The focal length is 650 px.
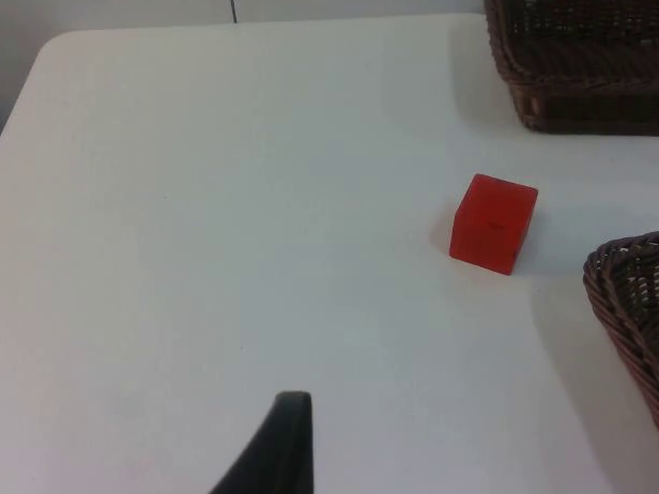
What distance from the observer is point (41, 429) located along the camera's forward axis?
43.0 cm

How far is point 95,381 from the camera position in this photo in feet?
1.49

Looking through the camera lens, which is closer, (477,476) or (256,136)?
(477,476)

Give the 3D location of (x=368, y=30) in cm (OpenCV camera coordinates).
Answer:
(4.3, -24.0, 73.3)

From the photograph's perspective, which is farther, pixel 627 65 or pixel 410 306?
pixel 627 65

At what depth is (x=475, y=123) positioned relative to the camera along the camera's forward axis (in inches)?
24.40

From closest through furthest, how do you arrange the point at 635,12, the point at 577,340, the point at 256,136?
1. the point at 577,340
2. the point at 256,136
3. the point at 635,12

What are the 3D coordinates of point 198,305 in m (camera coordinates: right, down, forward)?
(-0.098, 0.044, 0.492)

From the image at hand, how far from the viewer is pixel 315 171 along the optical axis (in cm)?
58.5

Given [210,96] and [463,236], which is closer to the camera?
[463,236]

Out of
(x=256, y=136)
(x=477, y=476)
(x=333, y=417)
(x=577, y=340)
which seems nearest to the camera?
(x=477, y=476)

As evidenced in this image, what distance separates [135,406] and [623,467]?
0.31m

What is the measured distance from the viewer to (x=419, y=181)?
572mm

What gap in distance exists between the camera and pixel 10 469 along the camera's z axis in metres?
0.41

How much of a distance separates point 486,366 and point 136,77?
468 mm

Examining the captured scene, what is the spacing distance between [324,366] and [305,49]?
1.291 ft

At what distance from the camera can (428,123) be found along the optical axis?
62.4 cm

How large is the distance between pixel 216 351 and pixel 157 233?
130 mm

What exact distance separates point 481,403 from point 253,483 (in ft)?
1.23

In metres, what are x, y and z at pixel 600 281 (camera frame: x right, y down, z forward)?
(0.170, 0.022, 0.414)

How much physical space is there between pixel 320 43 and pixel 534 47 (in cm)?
22.3

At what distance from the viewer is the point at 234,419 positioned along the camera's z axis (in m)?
0.43

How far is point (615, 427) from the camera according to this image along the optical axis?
1.366ft
